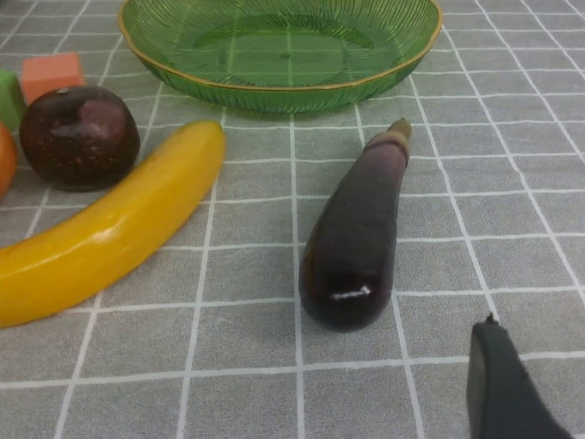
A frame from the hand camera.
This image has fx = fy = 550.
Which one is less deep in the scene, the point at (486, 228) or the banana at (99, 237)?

the banana at (99, 237)

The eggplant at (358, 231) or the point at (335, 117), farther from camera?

the point at (335, 117)

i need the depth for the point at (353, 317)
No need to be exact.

about 0.23 meters

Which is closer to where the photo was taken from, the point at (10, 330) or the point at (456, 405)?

the point at (456, 405)

